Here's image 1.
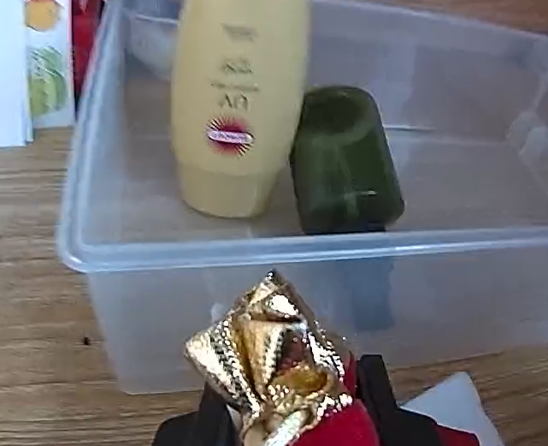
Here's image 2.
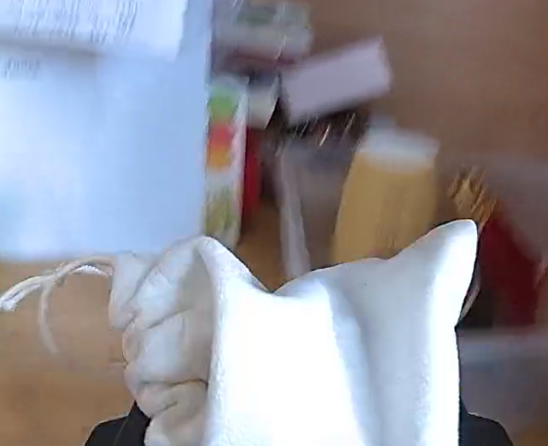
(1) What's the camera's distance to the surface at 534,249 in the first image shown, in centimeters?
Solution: Depth: 13.6 cm.
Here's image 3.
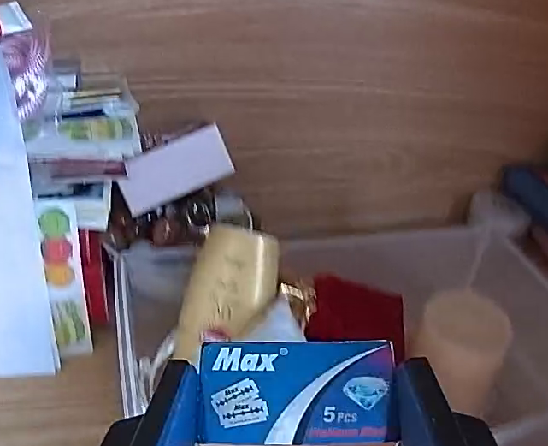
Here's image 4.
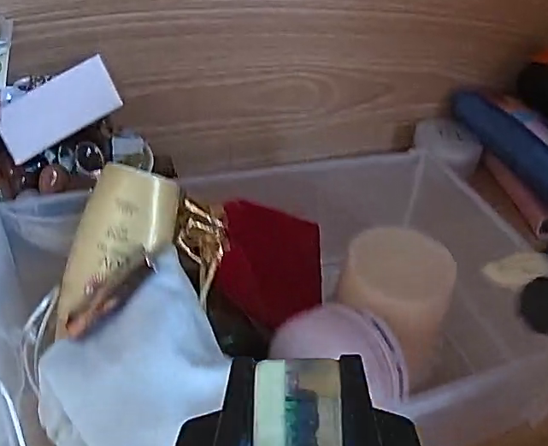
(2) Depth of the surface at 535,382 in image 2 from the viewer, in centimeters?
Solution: Around 21.3 cm.
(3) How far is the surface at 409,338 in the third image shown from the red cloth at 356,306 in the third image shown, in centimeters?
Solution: The distance is about 8.6 cm.
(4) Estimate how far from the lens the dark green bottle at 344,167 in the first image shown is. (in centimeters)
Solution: About 20.5 cm.
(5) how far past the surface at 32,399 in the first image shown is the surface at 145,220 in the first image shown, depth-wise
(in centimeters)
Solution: Around 6.4 cm, I think.
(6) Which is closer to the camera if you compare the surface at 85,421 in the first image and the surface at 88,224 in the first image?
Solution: The surface at 88,224 in the first image sits closer.
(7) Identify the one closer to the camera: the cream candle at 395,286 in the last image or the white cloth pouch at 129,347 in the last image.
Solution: The white cloth pouch, it seems.
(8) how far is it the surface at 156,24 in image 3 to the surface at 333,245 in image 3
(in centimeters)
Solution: approx 19.2 cm
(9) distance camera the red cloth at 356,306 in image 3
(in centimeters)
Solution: About 29.8 cm.
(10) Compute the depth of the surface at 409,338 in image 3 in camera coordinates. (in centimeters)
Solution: Depth: 36.0 cm.
